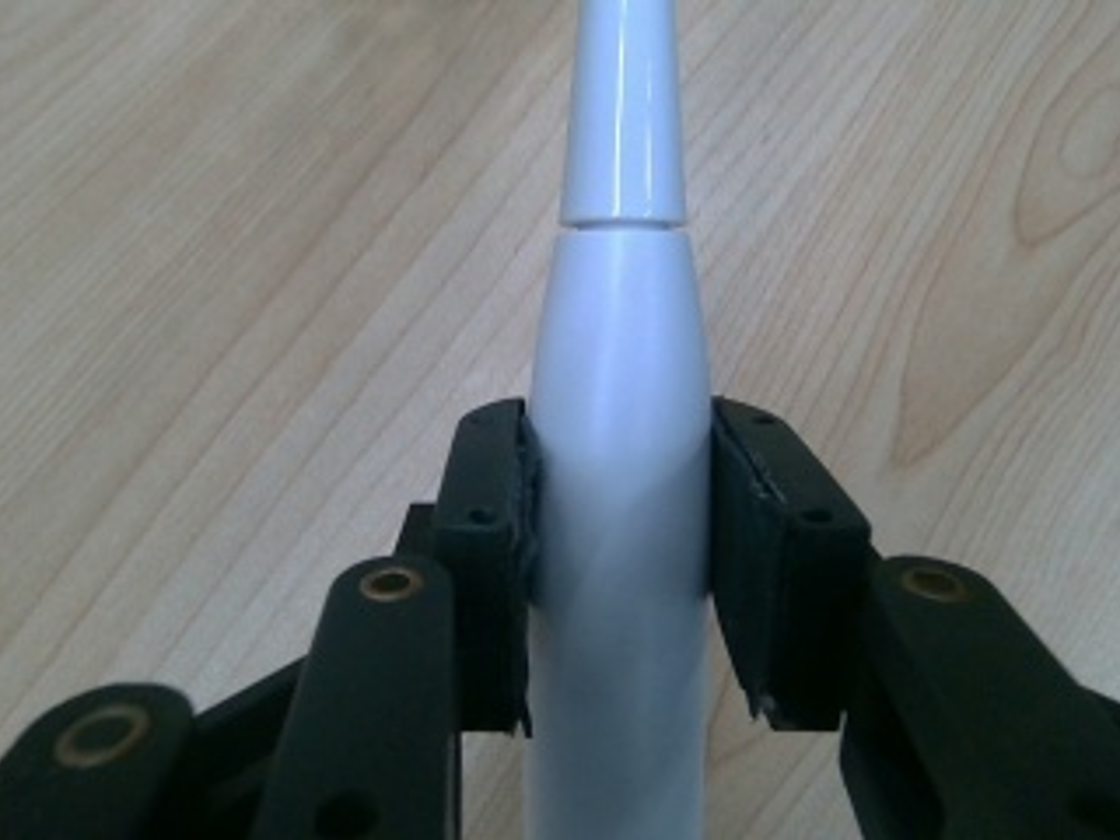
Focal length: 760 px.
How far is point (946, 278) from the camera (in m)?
0.160
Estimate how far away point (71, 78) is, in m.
0.184
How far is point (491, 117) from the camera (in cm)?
17.5
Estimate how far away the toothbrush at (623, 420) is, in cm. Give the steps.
Physical size ≈ 2.2 cm
Opposite edges: (533, 419), (708, 421)
Size in the image = √((708 − 533)² + (421 − 419)²) = 175 px
Depth = focal length × physical size ÷ size in the image = 760 × 2.2 ÷ 175 = 9.6 cm
